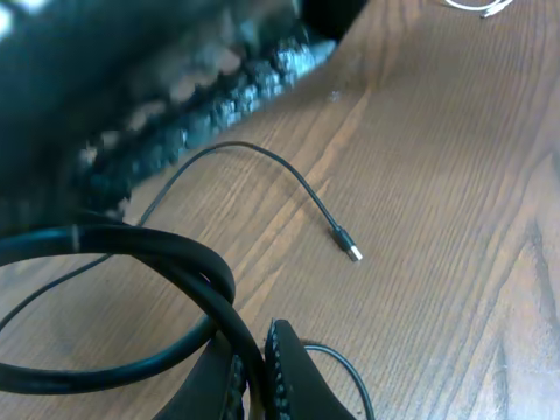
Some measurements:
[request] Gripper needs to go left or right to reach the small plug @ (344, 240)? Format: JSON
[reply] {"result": "right"}
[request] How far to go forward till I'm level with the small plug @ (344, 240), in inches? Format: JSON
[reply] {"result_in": 9.1}
